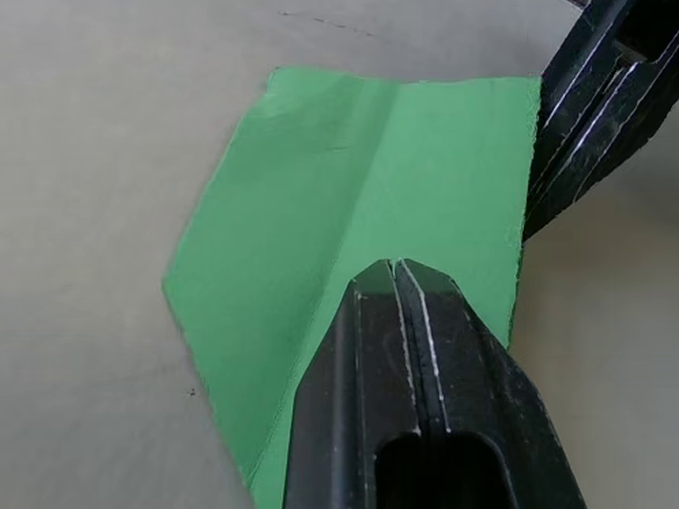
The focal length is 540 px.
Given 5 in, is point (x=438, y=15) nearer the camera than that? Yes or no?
No
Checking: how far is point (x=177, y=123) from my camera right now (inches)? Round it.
I'd say 6 in.
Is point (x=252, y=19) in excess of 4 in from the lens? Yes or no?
Yes
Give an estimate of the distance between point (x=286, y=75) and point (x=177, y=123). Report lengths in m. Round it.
roughly 0.03 m
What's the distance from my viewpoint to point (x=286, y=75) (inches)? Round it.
Looks like 6 in.
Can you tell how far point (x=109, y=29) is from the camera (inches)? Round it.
Looks like 6 in.
